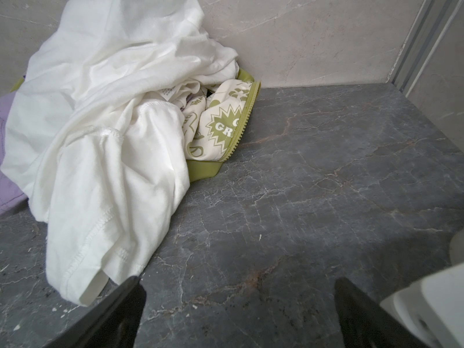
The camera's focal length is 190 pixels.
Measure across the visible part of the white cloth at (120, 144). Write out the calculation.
Actual span ~ 21.1 cm
Edge pixels: (14, 99), (187, 173)
Apparent span = sqrt((187 - 14)**2 + (173 - 99)**2) = 188 px
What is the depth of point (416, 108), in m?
0.310
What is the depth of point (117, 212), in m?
0.158
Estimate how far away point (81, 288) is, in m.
0.142
